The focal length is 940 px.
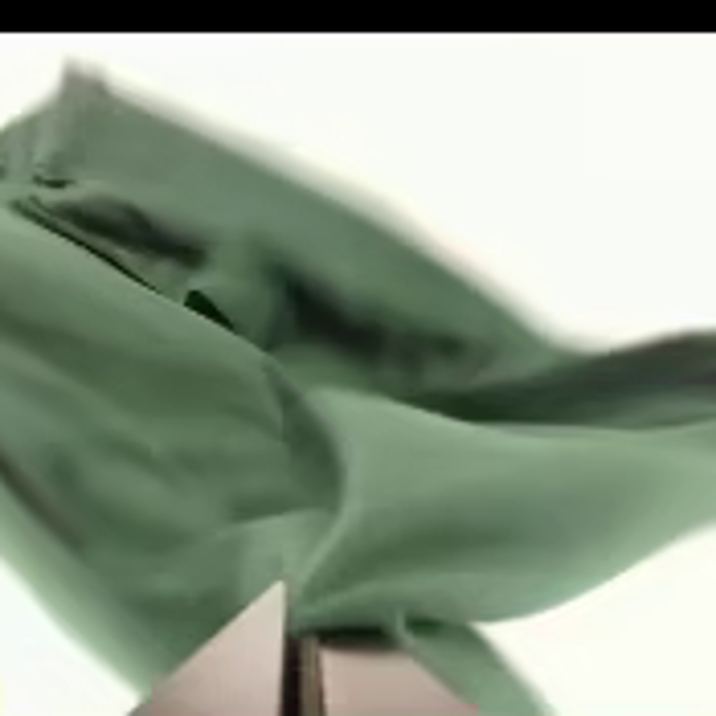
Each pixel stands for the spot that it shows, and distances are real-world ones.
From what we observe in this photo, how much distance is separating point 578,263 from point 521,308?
0.113 feet

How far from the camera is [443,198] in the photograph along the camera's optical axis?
0.511 m

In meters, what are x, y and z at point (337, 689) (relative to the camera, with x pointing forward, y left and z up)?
(0.143, 0.003, -0.052)

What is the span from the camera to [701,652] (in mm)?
411

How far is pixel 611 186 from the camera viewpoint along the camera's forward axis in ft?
1.558

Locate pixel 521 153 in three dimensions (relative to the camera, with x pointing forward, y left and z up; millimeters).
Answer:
(501, -84, 105)

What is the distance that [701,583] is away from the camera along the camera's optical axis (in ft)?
1.370

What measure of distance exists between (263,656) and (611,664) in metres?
0.314

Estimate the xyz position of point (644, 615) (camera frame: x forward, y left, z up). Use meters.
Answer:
(0.423, -0.128, -0.115)

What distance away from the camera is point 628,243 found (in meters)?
0.466

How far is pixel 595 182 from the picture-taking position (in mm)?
479

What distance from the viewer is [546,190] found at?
1.609ft

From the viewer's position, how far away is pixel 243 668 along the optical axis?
14.4 cm

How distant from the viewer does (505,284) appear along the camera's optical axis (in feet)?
1.591

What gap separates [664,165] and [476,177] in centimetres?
9.2
